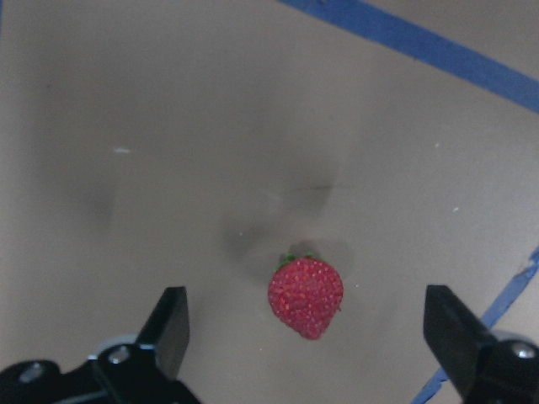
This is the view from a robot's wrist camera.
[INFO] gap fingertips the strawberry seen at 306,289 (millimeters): 6
